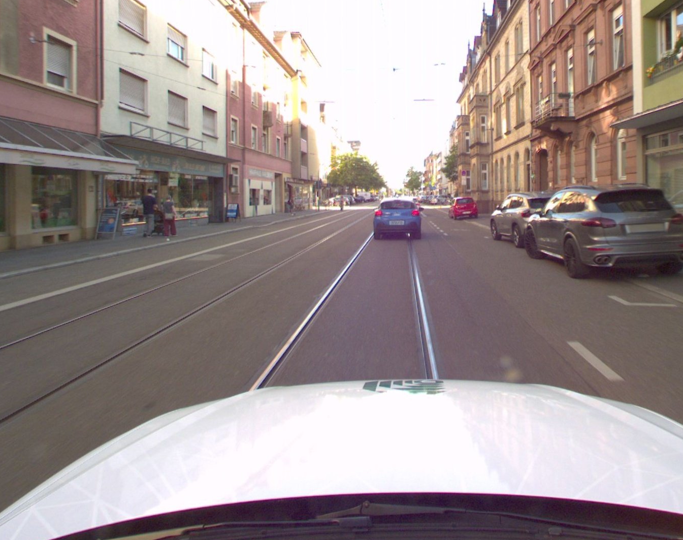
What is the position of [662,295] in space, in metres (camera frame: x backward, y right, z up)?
(-7.06, 4.85, -0.41)

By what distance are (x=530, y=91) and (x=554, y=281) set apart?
63.7 ft

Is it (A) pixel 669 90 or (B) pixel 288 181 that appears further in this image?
(B) pixel 288 181

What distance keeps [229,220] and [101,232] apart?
44.3 ft

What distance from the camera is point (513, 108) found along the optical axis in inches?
1116

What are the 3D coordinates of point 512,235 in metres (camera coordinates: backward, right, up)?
(-14.43, 5.21, 1.01)

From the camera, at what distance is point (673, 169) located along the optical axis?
39.2 ft

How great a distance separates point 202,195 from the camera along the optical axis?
103 ft

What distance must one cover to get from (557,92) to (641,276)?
14.5 m

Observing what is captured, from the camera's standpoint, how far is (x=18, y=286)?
32.4 feet

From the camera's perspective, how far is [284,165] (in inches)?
1803

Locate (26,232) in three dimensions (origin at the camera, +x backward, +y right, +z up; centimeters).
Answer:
(-1553, -908, 118)

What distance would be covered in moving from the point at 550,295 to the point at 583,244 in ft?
5.62

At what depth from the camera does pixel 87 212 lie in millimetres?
18296

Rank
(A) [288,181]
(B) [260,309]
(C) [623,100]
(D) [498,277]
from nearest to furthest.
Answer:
(B) [260,309] → (D) [498,277] → (C) [623,100] → (A) [288,181]

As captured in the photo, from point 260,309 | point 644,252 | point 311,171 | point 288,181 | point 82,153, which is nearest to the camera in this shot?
point 260,309

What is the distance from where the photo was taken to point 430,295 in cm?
750

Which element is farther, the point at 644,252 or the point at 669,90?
the point at 669,90

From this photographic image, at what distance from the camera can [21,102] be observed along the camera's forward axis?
14.9m

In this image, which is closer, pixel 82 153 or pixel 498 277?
pixel 498 277

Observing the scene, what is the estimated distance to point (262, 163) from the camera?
38.7m

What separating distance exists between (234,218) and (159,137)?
11.1 metres

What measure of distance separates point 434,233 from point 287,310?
13.7 m
